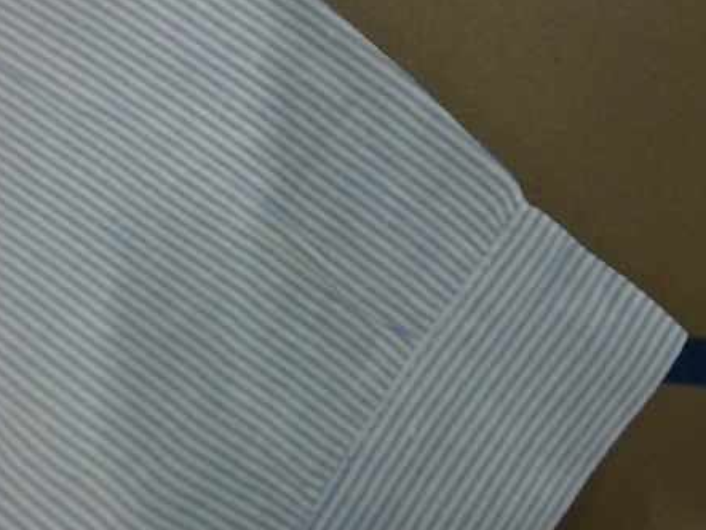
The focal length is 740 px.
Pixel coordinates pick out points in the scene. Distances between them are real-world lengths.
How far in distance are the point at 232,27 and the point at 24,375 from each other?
0.084 m

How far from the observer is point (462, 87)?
14.8 cm

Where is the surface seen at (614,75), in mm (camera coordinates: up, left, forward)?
(38, -53, 145)

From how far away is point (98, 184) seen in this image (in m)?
0.156

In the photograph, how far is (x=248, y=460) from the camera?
0.155 meters

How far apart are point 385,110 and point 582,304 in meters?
0.056

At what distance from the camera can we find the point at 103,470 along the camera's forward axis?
154 millimetres

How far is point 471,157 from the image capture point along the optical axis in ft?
0.486

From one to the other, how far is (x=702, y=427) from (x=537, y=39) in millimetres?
86

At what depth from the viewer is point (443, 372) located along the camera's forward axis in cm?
15.0

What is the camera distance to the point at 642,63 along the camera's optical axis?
0.145m

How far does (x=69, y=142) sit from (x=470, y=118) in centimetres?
8.3

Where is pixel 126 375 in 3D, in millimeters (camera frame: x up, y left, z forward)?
(-23, 46, 156)

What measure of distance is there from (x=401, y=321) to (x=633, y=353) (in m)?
0.047

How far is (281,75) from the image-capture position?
15.1 cm

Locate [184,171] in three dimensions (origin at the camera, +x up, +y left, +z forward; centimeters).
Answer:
(1.9, 3.5, 15.4)

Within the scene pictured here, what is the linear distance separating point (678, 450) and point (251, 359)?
90 mm

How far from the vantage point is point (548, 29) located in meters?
0.146
